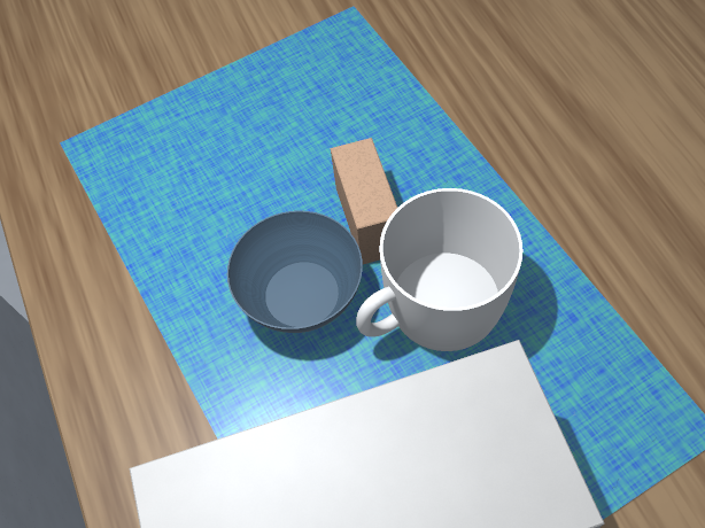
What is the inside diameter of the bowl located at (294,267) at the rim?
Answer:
around 0.094 meters
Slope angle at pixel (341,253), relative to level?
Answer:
around 62°
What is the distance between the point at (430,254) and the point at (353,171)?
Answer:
around 0.086 meters
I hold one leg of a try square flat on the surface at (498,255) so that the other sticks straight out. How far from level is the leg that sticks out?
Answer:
around 5°
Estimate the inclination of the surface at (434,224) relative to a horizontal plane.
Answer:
around 87°
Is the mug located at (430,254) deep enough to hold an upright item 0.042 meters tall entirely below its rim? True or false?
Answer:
true
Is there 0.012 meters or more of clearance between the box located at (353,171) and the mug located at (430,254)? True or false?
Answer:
false
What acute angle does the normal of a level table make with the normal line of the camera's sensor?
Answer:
around 30°
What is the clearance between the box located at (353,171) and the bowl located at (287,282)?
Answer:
around 0.004 meters
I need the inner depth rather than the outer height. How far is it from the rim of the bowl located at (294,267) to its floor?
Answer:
around 0.040 meters
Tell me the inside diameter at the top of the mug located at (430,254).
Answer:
around 0.089 meters
